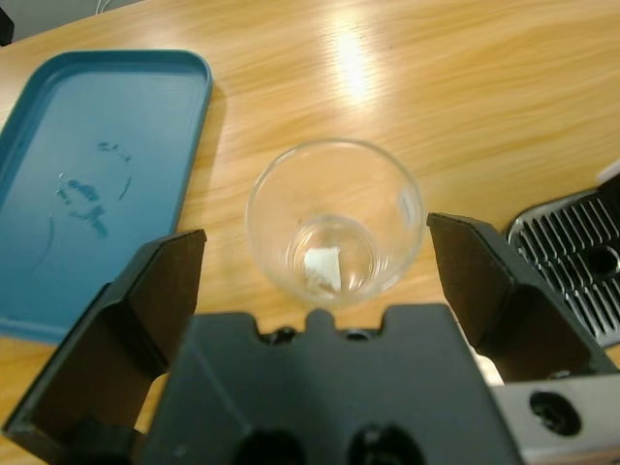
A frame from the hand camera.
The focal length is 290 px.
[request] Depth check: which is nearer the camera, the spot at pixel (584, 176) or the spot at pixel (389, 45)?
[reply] spot at pixel (584, 176)
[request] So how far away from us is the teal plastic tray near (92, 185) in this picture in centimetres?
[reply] 21.9
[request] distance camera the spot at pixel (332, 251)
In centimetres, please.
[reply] 19.5
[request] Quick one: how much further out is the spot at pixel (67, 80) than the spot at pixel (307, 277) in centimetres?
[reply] 6.2
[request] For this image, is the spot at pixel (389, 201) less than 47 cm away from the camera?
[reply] yep
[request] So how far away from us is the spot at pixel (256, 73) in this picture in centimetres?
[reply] 24.7
